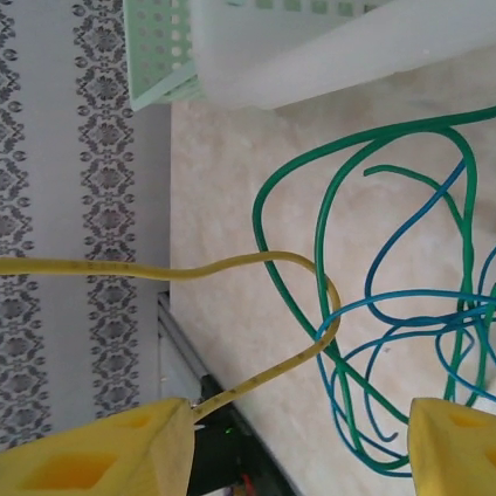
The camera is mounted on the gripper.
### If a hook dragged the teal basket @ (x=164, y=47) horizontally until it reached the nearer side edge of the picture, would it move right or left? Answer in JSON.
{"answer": "left"}

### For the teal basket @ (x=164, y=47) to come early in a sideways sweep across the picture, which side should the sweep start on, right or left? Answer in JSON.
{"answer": "left"}

